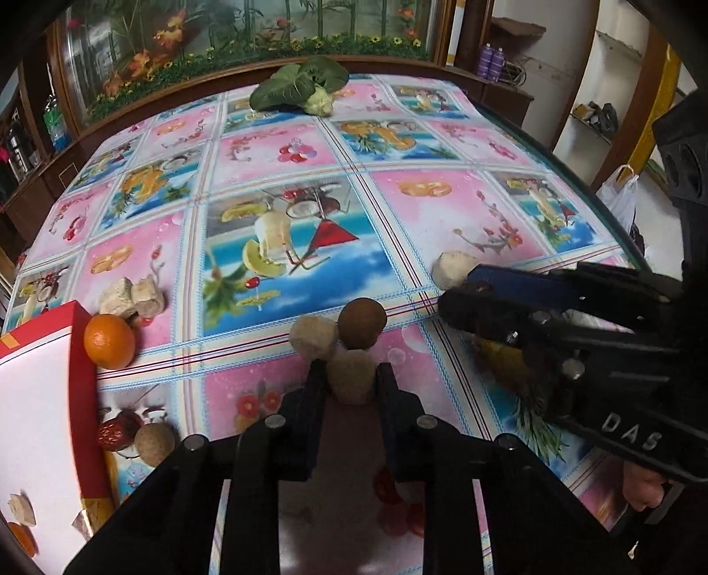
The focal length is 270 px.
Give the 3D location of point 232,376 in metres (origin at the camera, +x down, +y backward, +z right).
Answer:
(0.037, -0.121, -0.057)

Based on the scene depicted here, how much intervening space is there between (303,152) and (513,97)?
138.2cm

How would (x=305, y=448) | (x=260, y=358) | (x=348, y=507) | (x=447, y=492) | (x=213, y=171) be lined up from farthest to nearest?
(x=213, y=171) > (x=260, y=358) > (x=348, y=507) > (x=305, y=448) > (x=447, y=492)

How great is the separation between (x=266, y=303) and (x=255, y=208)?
8.3 centimetres

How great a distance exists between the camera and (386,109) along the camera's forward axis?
0.32 metres

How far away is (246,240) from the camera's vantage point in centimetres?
16.7

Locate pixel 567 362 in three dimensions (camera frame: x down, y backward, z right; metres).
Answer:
(0.022, -0.070, 0.074)

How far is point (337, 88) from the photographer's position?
298mm

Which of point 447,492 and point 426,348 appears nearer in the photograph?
point 447,492

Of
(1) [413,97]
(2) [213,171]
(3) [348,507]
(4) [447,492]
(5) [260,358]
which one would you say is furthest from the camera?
(1) [413,97]

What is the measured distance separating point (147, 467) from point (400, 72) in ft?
4.36

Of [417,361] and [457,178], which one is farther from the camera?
[457,178]

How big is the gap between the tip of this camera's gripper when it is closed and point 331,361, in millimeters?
19

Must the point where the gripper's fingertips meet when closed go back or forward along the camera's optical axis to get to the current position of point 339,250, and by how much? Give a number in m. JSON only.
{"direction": "forward", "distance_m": 0.035}

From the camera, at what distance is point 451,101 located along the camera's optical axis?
370 millimetres

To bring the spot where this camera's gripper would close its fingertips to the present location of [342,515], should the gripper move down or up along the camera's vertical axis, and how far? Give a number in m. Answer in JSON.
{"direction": "down", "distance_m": 0.057}

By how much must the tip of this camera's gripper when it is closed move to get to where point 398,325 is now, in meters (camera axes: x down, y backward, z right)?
(-0.021, -0.010, 0.025)

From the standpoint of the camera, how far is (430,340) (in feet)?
0.45

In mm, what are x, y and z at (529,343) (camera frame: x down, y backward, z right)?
(17, -87, 68)

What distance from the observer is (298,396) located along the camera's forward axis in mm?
94

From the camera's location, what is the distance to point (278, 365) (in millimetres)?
125

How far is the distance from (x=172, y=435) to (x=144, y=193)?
0.777ft

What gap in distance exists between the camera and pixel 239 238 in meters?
0.17

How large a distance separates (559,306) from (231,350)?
0.17 metres

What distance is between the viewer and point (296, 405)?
8.8 centimetres

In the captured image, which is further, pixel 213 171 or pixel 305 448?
pixel 213 171

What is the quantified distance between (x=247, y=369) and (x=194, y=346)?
35mm
